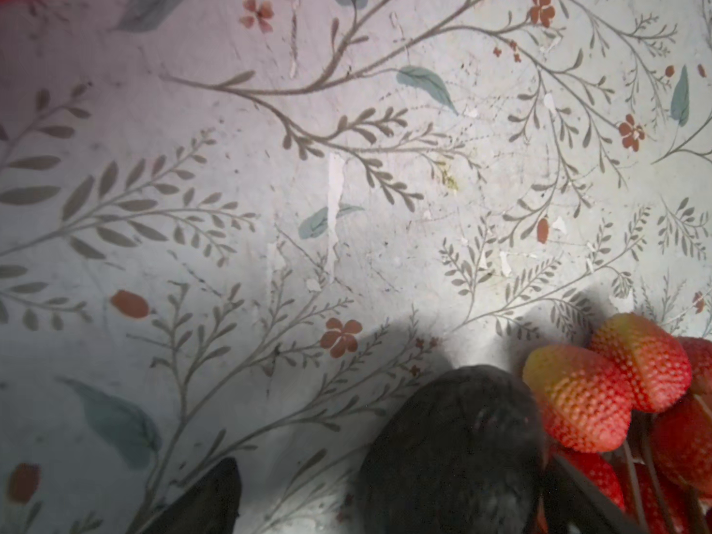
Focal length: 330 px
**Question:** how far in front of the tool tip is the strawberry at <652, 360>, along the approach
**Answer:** 40 millimeters

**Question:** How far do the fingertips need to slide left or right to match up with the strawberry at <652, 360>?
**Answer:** 104 millimeters right

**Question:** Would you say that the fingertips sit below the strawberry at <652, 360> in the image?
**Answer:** yes

